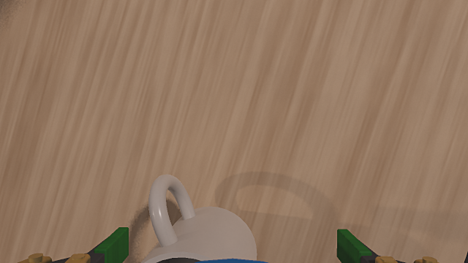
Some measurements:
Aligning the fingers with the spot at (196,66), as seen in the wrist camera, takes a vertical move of 10.1 cm up.
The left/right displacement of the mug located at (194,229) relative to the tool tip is 2.4 cm to the left.
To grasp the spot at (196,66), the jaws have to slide left.
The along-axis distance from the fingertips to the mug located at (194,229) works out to 4.7 cm.
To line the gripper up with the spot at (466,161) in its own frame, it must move 2.8 cm up.
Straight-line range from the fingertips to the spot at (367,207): 13.6 cm.
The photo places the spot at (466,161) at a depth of 23.0 cm.
